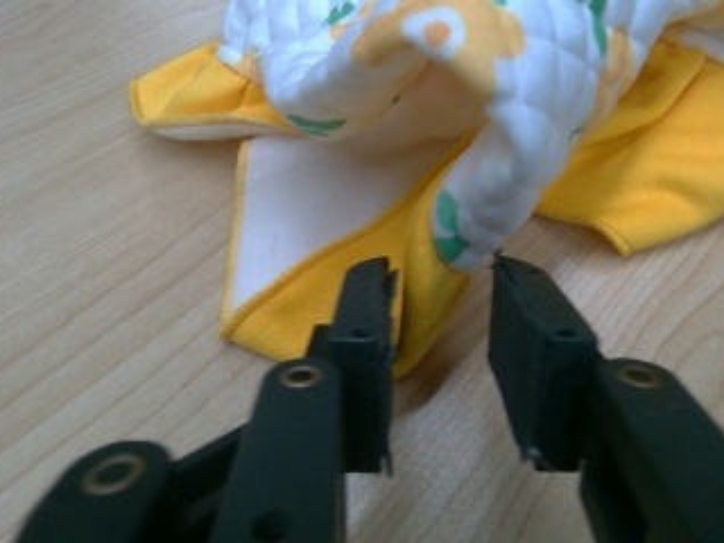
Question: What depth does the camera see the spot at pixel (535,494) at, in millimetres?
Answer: 108 mm.

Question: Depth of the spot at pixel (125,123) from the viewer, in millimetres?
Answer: 182 mm.

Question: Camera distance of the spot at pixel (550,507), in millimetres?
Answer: 106 mm.

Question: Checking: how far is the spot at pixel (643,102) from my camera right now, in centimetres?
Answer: 14.4 cm.

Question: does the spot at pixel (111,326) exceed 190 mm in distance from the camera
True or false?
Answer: False.

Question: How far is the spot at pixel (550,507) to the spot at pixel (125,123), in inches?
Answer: 7.2 in.

